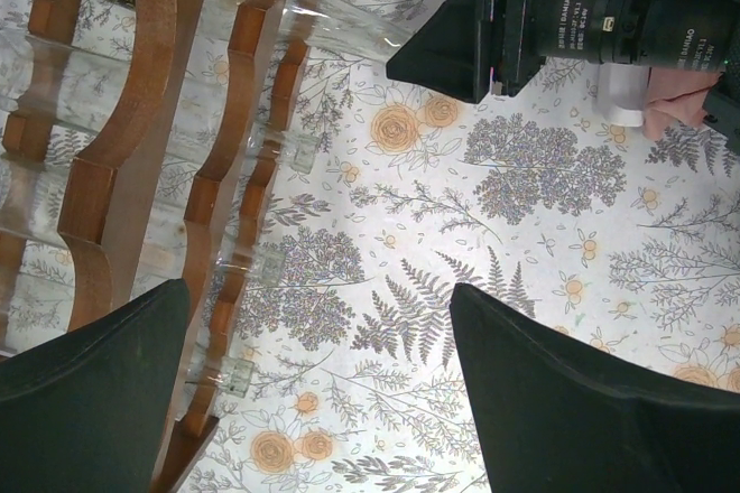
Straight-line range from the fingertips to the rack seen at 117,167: 3.3in.
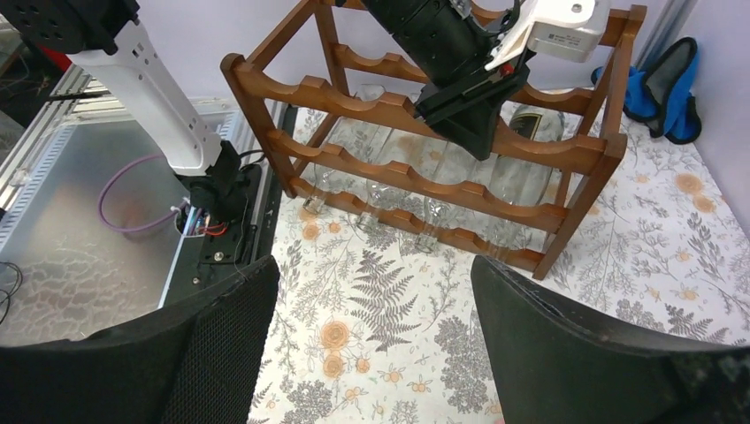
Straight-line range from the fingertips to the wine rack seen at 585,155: 10.8in.
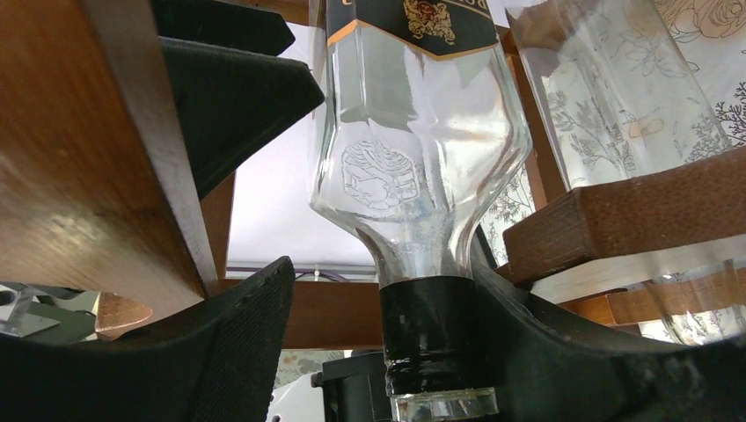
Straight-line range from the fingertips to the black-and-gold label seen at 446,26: 3.5in.
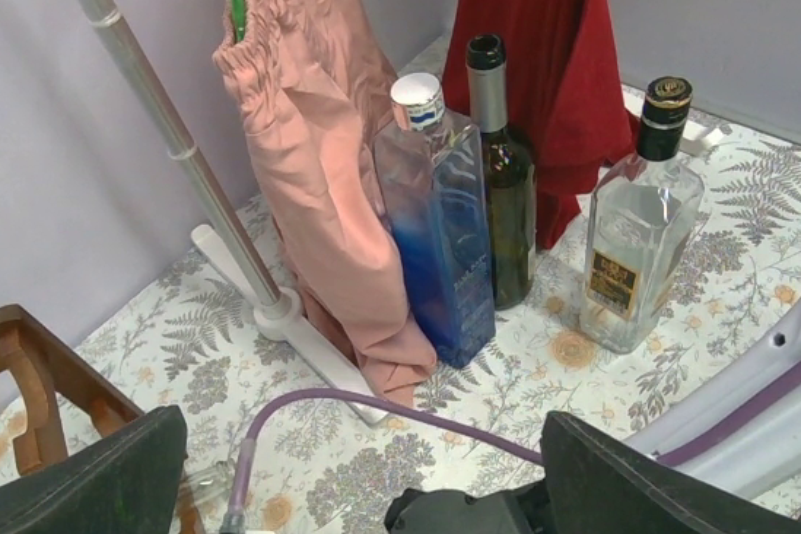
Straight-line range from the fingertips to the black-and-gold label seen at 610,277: 17.7in.
